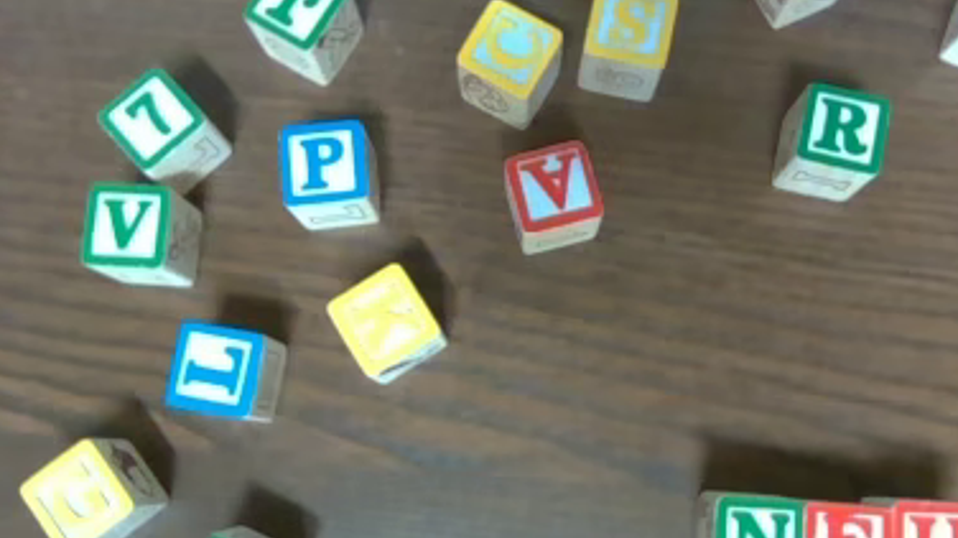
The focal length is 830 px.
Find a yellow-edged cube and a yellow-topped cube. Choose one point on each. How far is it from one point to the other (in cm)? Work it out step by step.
Yellow-edged cube: at (510, 57), depth ≈ 29.7 cm
Yellow-topped cube: at (380, 314), depth ≈ 28.7 cm
Gap across the image ≈ 10.3 cm
Depth gap = 29.7 - 28.7 = 1.0 cm
Total distance = √(gap across the image² + depth gap²) = √(10.3² + 1.0²) = 10.3 cm
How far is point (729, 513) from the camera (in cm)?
27.8
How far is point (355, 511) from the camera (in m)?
0.31
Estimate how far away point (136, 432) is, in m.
0.31
